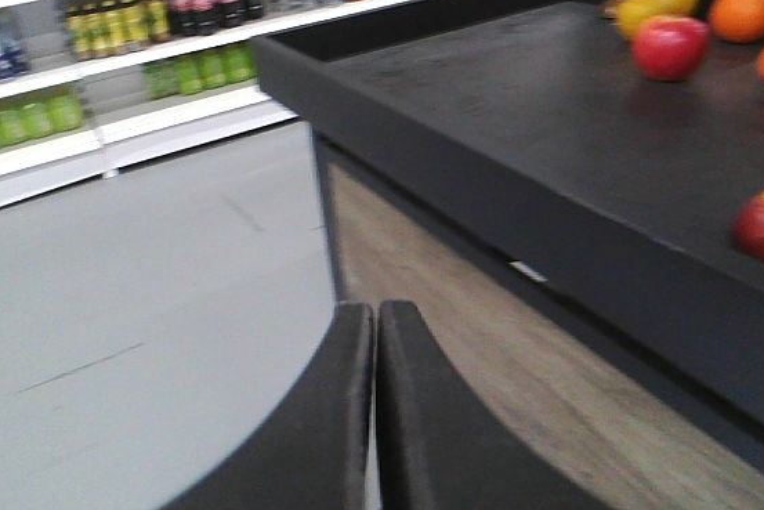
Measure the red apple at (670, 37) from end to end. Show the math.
True span ≈ 8.7 cm
Opposite edges: (670, 15), (670, 80)
Span in pixels = 80 - 15 = 65 px
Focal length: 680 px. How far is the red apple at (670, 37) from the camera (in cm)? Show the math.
Distance = focal length × true span / span in pixels = 680 × 8.7 / 65 = 91.0 cm
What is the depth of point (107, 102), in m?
2.978
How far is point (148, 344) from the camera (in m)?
1.686
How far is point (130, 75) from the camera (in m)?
2.984
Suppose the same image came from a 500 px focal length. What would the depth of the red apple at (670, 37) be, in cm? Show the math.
Distance = focal length × true span / span in pixels = 500 × 8.7 / 65 = 66.9 cm
